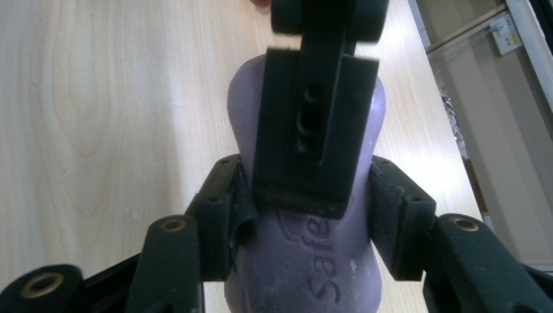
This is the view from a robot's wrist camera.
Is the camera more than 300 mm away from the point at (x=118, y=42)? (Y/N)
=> N.
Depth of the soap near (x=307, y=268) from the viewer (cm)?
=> Roughly 7.4 cm.
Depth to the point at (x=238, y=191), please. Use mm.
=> Roughly 82 mm.
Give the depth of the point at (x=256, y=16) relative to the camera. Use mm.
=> Roughly 253 mm.
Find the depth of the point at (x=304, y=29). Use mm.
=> Roughly 64 mm.
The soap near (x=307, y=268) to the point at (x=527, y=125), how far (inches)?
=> Roughly 55.5 in.
